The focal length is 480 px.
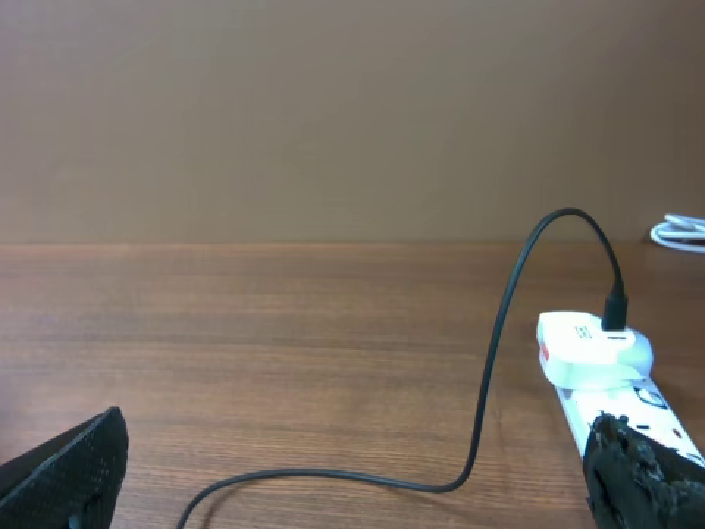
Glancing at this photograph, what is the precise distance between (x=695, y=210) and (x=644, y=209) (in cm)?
6.1

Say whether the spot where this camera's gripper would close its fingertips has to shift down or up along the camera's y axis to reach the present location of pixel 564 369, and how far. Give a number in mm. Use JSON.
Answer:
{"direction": "down", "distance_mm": 37}

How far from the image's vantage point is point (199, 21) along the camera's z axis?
0.535 metres

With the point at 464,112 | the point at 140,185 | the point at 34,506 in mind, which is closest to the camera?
the point at 34,506

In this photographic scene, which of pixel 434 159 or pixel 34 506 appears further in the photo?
pixel 434 159

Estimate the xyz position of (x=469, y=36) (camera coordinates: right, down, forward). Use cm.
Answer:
(12.8, -25.0, 51.7)

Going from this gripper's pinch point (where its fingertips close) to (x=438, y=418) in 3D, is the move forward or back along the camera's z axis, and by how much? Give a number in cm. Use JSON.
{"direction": "forward", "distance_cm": 24.9}

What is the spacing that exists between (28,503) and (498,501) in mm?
273

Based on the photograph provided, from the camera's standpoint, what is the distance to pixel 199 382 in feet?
1.289

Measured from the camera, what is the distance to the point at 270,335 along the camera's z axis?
1.474 ft

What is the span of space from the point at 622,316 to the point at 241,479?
281mm

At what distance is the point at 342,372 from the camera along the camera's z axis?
39.5cm

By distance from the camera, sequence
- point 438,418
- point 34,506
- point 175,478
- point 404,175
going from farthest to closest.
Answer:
1. point 404,175
2. point 438,418
3. point 175,478
4. point 34,506

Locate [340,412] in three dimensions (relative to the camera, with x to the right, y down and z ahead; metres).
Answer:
(-0.009, 0.110, 0.355)

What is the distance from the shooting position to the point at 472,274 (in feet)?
1.770

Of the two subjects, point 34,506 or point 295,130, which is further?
point 295,130

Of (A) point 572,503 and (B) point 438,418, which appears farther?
(B) point 438,418

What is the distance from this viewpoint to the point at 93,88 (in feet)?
1.904

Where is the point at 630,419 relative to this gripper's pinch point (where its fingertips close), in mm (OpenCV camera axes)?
(177, 65, 206)

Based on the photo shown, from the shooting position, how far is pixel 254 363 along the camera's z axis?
1.349 feet

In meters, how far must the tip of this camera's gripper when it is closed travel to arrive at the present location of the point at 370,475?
0.230

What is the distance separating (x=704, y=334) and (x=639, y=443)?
0.430 m

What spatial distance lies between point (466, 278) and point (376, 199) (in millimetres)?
160

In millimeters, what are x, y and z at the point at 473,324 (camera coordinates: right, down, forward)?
(115, 56, 450)

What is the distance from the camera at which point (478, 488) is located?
290mm

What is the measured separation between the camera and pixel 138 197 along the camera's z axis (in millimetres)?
640

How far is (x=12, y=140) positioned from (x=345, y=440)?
1.962 feet
